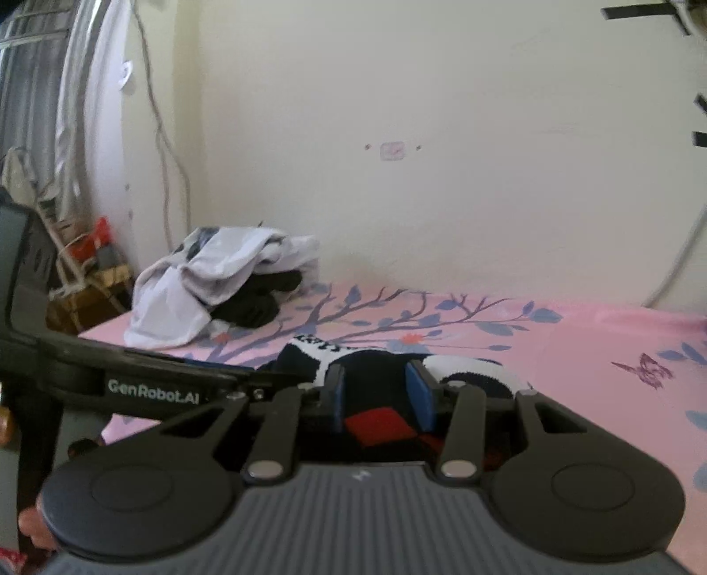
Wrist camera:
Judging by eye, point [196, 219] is 0.679 m from the camera.
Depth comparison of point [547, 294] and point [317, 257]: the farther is point [317, 257].
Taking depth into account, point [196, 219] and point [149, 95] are 0.352 m apart.
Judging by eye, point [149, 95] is 0.560 m from the camera.
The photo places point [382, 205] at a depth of 0.448 m.
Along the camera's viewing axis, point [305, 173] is 0.498 m out.
